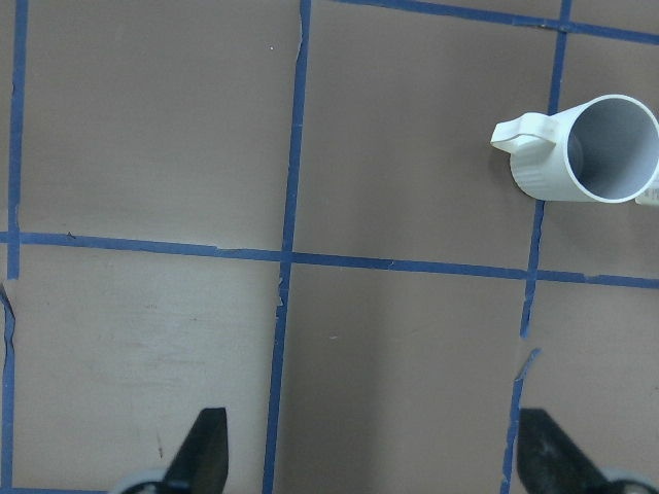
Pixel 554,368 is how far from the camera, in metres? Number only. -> 0.484
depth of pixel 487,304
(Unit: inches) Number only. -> 18.6
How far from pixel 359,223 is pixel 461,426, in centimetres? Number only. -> 23.0
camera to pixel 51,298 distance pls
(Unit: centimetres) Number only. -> 43.2
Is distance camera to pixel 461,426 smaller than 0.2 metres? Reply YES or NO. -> NO.
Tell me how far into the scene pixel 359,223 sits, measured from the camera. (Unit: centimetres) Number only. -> 45.2
